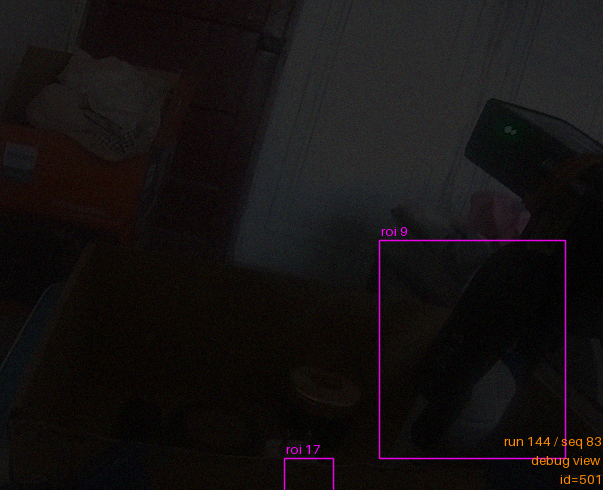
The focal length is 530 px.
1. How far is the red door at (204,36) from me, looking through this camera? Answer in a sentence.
The red door at (204,36) is at a depth of 1856 mm.
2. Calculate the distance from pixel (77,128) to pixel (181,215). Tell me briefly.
Going straight from pixel (77,128) to pixel (181,215) covers 890 mm.
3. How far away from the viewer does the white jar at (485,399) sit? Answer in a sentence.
From the lens, the white jar at (485,399) is about 242 mm away.
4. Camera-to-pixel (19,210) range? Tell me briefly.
Pixel (19,210) has a depth from the camera of 1197 mm.
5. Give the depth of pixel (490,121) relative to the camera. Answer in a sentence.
From the viewpoint of this photo, pixel (490,121) is 233 mm away.
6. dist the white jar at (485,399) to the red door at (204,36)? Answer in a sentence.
A straight line from the white jar at (485,399) to the red door at (204,36) would be 1884 mm long.
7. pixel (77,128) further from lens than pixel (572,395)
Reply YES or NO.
YES.
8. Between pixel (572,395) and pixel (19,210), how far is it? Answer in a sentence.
A straight line from pixel (19,210) to pixel (572,395) would be 1253 mm long.
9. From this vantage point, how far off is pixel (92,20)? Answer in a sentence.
As far as I can tell, pixel (92,20) is 1752 mm from the camera.
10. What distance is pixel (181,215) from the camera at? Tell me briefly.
The camera sees pixel (181,215) at a depth of 2043 mm.
